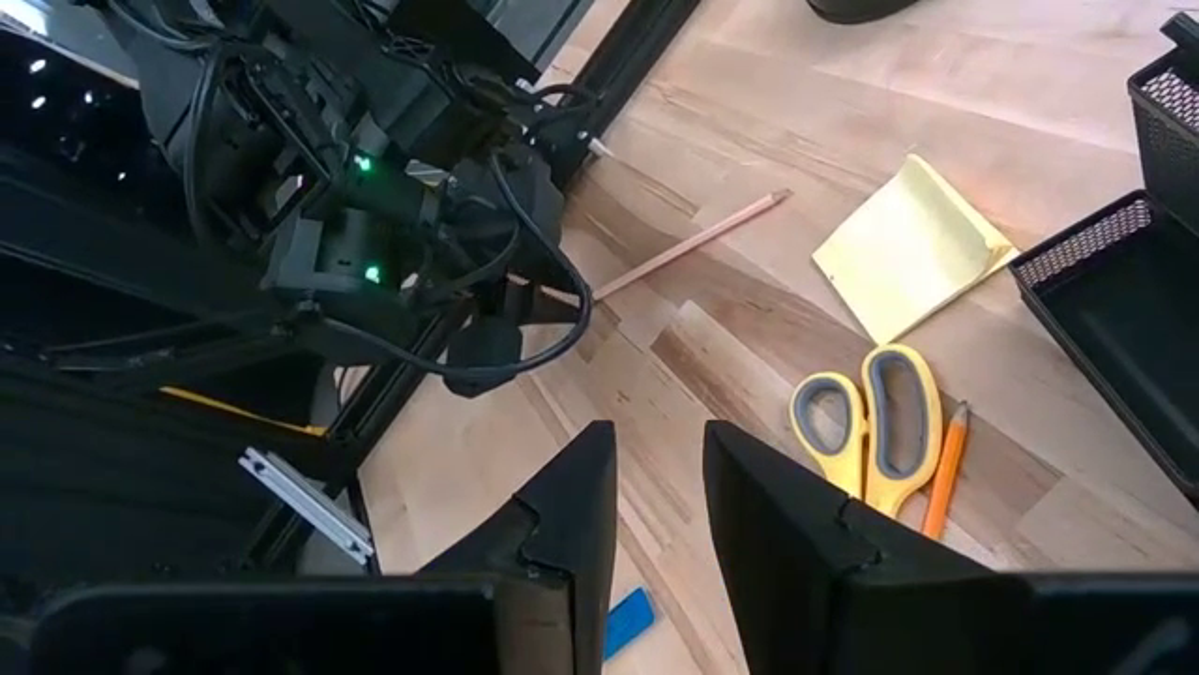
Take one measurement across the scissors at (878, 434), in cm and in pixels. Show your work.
Physical span ≈ 6.1 cm
Endpoints: (817, 461), (939, 409)
Span in pixels = sqrt((939 - 817)^2 + (461 - 409)^2) = 133 px
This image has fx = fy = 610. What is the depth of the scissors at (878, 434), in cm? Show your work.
Distance = focal length * physical span / span in pixels = 610 * 6.1 / 133 = 28.0 cm
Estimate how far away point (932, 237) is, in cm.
31.2
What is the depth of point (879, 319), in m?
0.32
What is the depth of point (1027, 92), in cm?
31.2
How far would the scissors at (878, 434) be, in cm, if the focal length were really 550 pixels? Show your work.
Distance = focal length * physical span / span in pixels = 550 * 6.1 / 133 = 25.2 cm
